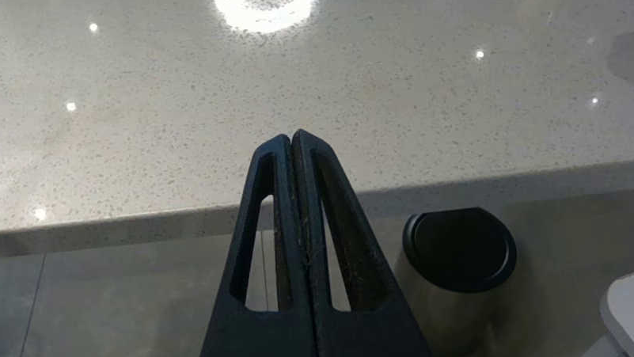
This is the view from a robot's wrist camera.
### Distance of the spot at pixel x=106, y=266 relative to the spot at pixel x=202, y=279 in inches? Answer in JSON.
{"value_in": 10.4}

### camera to the spot at pixel x=161, y=70 distance pls
[inches] Answer in JSON.
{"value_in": 19.9}

### Say the depth of the spot at pixel x=202, y=279. [inches] Answer in JSON.
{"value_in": 49.8}

### Where along the depth axis is the spot at pixel x=102, y=1, counting from the camera in inches? Answer in JSON.
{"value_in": 23.4}

### What is the distance between the camera and the spot at pixel x=193, y=247 in inches? Answer in JSON.
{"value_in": 52.1}

### Please report the distance between the lens and the spot at pixel x=556, y=91. [inches] Answer in JSON.
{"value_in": 18.7}

### What is the distance between the camera and the spot at pixel x=106, y=266 in inches? Answer in JSON.
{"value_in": 50.5}

### Find the real distance, not the image one, between the spot at pixel x=193, y=247 and the spot at pixel x=556, y=91. [inches] Answer in JSON.
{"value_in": 40.8}

